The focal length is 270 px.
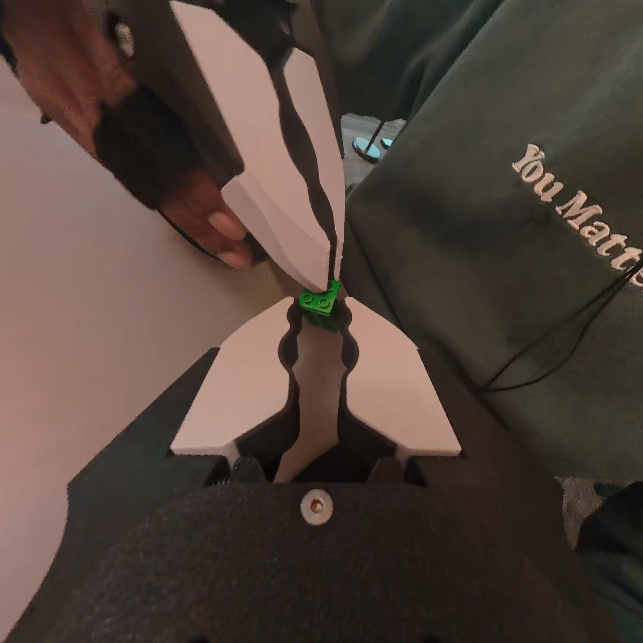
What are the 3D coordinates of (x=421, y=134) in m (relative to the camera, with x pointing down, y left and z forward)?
(-0.162, -0.086, 0.233)

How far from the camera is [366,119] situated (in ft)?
7.52

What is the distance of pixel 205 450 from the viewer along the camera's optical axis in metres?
0.06

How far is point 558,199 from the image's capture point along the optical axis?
0.565ft

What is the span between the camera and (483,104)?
0.671 feet

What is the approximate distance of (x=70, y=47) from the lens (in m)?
0.09

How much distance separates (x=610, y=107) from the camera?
15.6 centimetres

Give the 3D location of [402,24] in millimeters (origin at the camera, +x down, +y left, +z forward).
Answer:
(-257, -70, 234)

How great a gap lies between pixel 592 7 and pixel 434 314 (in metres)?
0.21

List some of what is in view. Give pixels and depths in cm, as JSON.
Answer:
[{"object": "table", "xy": [87, 313], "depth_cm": 17.4}, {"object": "green plate", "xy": [317, 300], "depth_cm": 12.3}]

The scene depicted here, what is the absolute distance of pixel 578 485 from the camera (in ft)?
2.35

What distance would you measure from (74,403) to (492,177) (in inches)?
12.25

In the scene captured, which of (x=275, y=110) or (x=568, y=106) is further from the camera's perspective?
(x=568, y=106)

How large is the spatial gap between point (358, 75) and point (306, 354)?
0.28 metres

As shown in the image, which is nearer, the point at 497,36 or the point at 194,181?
the point at 194,181

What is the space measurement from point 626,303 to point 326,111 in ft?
0.62

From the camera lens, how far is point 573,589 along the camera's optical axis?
0.04 meters

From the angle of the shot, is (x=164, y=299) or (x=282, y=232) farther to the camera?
(x=164, y=299)
